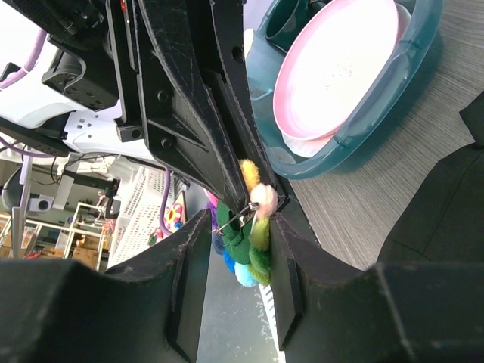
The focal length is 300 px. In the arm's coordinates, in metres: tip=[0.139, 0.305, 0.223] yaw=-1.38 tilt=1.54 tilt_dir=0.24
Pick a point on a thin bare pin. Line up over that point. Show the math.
Thin bare pin: pixel (252, 207)
Going straight down, the gripper lands at: (237, 216)
Offset right in the image ~ 0.014 m
Offset up in the image ~ -0.002 m
Image right, in the arm's axes = (cos(yaw), sin(yaw)) = (cos(-1.38), sin(-1.38)) = (0.190, -0.982)
Image up, in the arm's axes = (-sin(yaw), cos(yaw)) = (0.982, 0.190)
Move = offset right * image right + offset up * image up = 0.014 * (0.190, -0.982) + (-0.002) * (0.982, 0.190) = (0.001, -0.014) m
Goal = tip + move = (0.139, 0.305) + (0.001, -0.014) = (0.140, 0.291) m
Distance to move = sqrt(0.001**2 + (-0.014)**2) = 0.014 m
Lined up before the move (within 0.02 m)? 0.014 < 0.02, so yes
